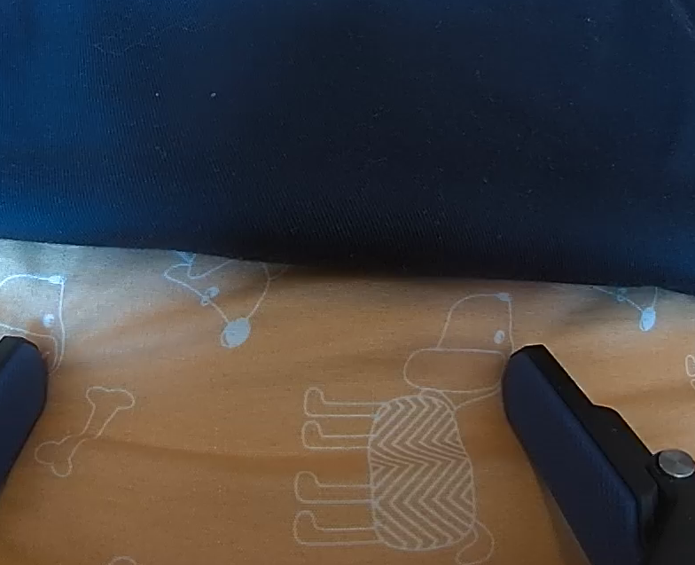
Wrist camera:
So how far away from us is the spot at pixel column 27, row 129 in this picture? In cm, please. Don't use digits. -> Ten centimetres.
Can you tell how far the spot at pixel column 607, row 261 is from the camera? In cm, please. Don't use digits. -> Eleven centimetres.
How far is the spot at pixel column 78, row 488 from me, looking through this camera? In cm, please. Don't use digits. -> Nine centimetres.
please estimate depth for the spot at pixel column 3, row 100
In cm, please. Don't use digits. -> Eleven centimetres.
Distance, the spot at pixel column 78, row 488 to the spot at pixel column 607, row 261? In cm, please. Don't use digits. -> Twelve centimetres.
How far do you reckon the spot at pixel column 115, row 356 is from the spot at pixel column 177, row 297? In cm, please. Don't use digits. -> Two centimetres.
